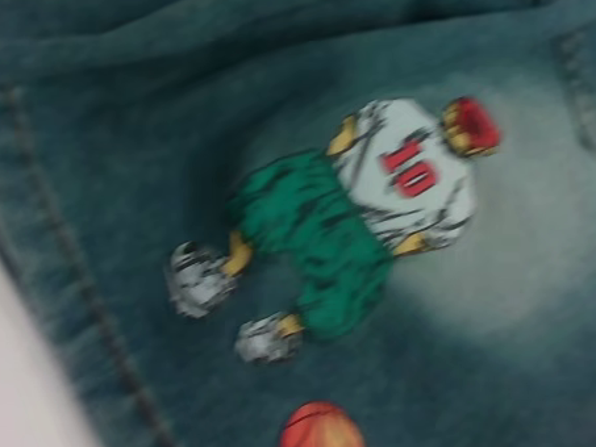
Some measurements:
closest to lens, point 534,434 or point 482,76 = point 534,434
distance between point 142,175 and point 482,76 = 16.0 cm
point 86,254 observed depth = 22.8 cm
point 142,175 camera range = 24.5 cm
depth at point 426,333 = 28.0 cm
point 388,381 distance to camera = 26.5 cm
